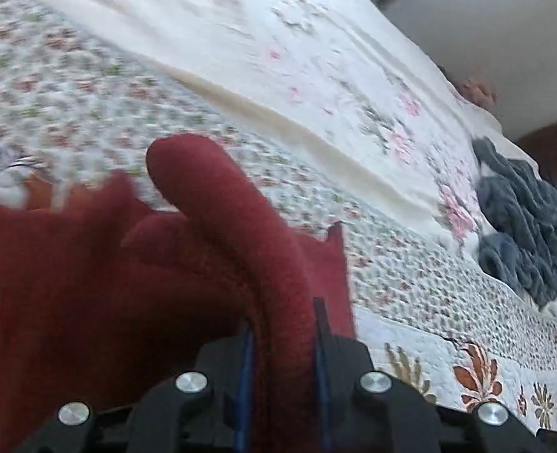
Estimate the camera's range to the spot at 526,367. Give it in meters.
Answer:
0.651 meters
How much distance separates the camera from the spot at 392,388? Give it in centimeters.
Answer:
7.6 centimeters
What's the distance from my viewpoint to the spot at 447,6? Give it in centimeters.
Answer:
139.7 centimeters
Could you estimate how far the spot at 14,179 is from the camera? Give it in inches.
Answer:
7.8 inches
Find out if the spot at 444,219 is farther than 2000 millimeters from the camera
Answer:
No
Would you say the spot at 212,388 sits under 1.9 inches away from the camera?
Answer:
No
